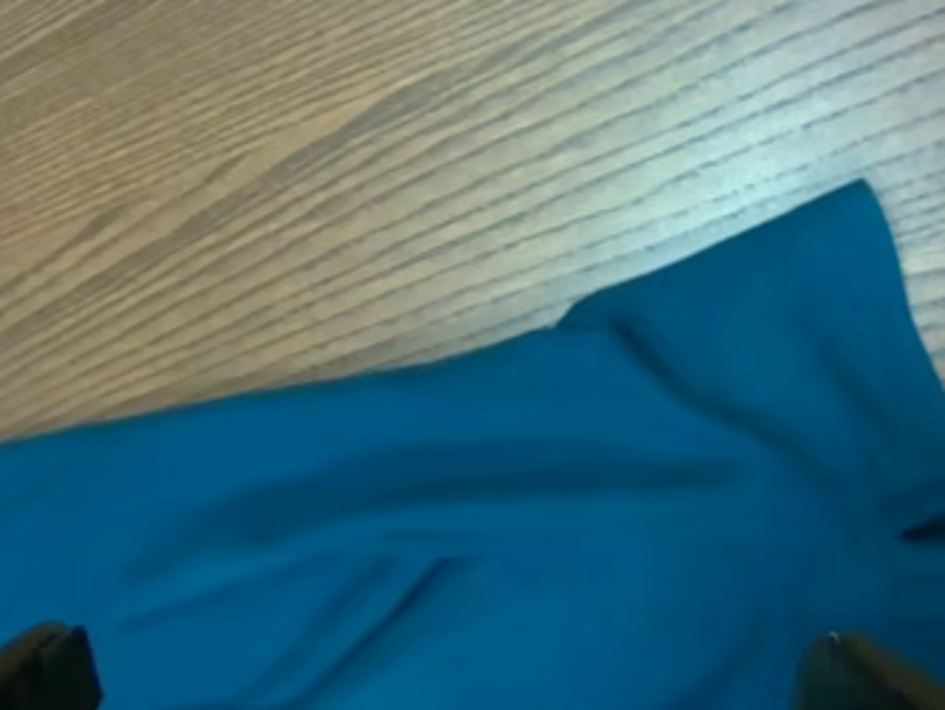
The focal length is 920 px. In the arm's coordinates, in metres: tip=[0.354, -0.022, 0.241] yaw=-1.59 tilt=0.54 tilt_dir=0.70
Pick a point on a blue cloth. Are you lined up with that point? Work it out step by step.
Blue cloth: at (454, 584)
Where the gripper would land: (701, 423)
Offset right in the image: about -0.093 m
Offset up in the image: about -0.068 m
Image right, in the arm's axes = (cos(yaw), sin(yaw)) = (cos(-1.59), sin(-1.59)) = (-0.019, -1.000)
Image up, in the arm's axes = (-sin(yaw), cos(yaw)) = (1.000, -0.019)
Move = offset right * image right + offset up * image up = -0.093 * (-0.019, -1.000) + (-0.068) * (1.000, -0.019) = (-0.066, 0.094) m
Goal = tip + move = (0.354, -0.022) + (-0.066, 0.094) = (0.288, 0.072) m
Distance to move = sqrt((-0.066)^2 + 0.094^2) = 0.115 m
Lined up (within 0.02 m)? 0.115 >= 0.02, so no
